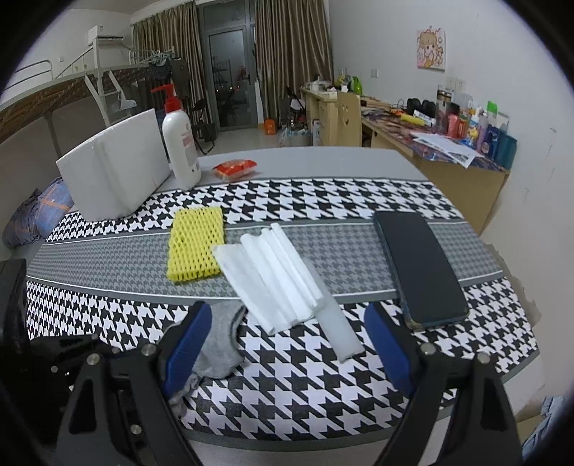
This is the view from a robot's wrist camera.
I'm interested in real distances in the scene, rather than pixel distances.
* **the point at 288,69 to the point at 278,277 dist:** 375 centimetres
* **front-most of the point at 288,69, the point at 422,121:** the point at 422,121
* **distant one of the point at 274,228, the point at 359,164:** the point at 359,164
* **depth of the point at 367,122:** 77 centimetres
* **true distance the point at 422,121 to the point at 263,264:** 106 centimetres
